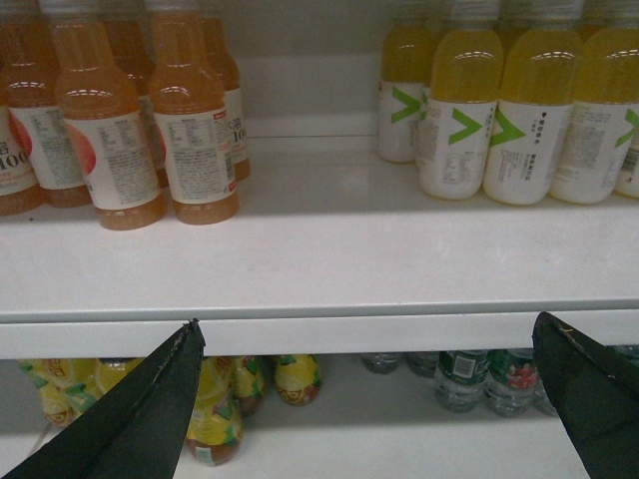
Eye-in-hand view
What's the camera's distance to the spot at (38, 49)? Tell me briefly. 36.2 cm from the camera.
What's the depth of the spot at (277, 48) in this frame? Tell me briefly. Roughly 49.3 cm.
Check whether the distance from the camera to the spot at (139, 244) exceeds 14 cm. yes
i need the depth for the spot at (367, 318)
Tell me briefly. Close to 27.8 cm.
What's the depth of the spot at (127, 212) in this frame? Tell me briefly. I'd say 36.8 cm.
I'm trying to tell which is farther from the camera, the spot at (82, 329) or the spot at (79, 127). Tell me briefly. I think the spot at (79, 127).
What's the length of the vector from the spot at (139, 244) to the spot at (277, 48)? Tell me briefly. Close to 30.2 cm.
